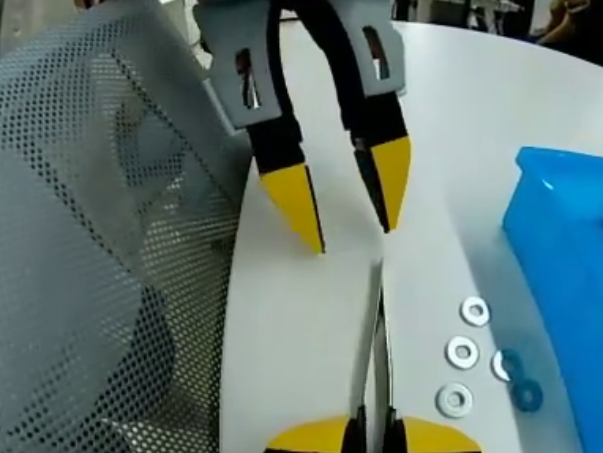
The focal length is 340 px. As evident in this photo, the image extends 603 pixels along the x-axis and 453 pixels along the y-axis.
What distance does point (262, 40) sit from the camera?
12.4 cm

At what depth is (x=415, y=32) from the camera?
0.508 m

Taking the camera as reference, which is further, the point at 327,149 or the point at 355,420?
the point at 327,149

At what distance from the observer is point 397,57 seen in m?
0.134

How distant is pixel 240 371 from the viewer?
0.133m

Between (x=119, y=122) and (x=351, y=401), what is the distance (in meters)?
0.183

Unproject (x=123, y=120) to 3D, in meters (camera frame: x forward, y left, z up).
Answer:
(0.164, 0.103, 0.060)

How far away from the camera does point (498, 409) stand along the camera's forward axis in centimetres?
10.5

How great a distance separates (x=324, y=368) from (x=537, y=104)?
0.372 meters

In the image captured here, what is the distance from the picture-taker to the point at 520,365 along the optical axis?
116 millimetres

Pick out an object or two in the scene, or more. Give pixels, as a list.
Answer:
- small blue ring (526, 395)

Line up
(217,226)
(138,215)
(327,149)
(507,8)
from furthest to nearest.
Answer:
(507,8) → (327,149) → (217,226) → (138,215)

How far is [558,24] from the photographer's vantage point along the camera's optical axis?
1287mm

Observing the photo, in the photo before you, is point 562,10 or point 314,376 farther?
point 562,10

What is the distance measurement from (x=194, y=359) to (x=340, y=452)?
0.335 feet

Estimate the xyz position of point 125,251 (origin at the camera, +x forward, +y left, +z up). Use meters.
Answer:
(0.151, 0.090, -0.010)

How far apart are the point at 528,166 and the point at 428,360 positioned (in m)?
0.106

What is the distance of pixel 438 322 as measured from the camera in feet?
0.452
